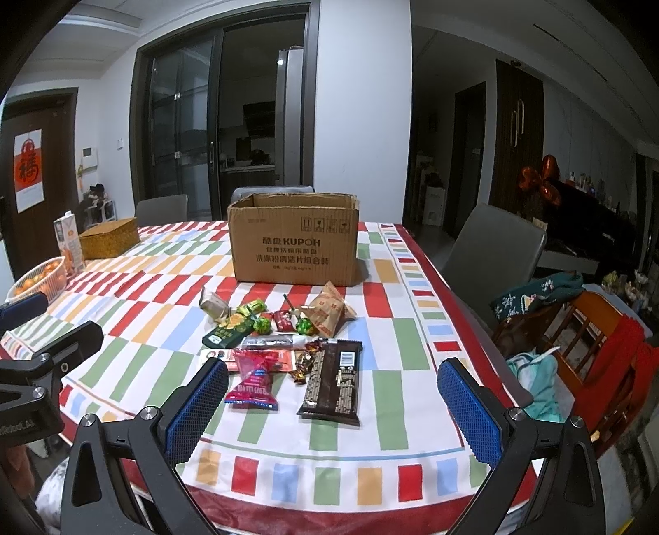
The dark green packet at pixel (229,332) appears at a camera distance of thirteen inches.
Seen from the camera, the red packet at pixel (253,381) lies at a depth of ten inches.
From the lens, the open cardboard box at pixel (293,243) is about seventeen inches away.
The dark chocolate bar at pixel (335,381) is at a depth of ten inches.
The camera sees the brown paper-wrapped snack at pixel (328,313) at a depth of fourteen inches.
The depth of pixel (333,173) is fifty-eight inches.
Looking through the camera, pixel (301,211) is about sixteen inches away.
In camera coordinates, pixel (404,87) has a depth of forty-six inches.
